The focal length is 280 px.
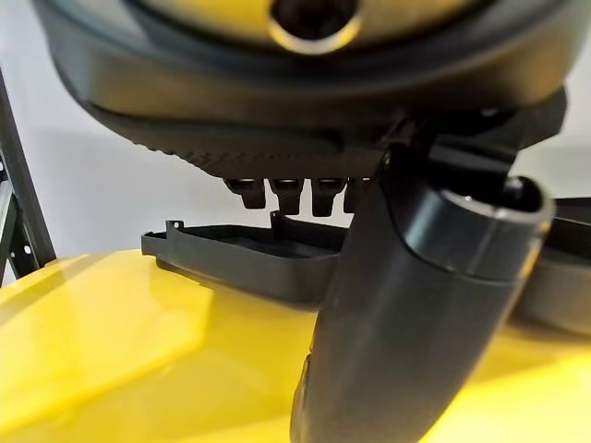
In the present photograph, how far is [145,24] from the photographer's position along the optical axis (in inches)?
1.60

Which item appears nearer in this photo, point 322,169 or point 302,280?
point 322,169

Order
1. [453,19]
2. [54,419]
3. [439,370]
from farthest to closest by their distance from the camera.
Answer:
[54,419], [439,370], [453,19]

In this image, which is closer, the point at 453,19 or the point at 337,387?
the point at 453,19

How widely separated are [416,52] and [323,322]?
2.48 inches

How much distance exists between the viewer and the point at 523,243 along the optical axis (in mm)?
49

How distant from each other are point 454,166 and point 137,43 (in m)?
0.058

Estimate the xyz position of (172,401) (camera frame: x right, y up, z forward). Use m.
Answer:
(-0.062, -0.076, 0.126)

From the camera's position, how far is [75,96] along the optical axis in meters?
0.055

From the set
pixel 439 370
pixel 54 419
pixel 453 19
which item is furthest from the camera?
pixel 54 419

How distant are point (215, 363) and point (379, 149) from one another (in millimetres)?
133

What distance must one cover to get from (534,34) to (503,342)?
140 millimetres

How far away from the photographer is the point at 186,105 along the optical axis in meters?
0.052

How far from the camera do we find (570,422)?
0.328 feet

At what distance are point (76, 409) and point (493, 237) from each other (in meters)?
0.176

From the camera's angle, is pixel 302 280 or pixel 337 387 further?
pixel 302 280

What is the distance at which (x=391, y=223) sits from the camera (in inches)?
2.12

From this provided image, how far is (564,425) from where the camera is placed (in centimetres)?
10.0

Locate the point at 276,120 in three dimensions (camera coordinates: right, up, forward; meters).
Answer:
(-0.007, 0.023, 0.056)

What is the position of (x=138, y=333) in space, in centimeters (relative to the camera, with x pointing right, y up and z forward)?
(-10.5, -6.1, 17.2)

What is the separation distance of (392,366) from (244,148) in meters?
0.060

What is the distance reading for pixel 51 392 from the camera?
134 millimetres

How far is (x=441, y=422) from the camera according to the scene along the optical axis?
0.098 meters
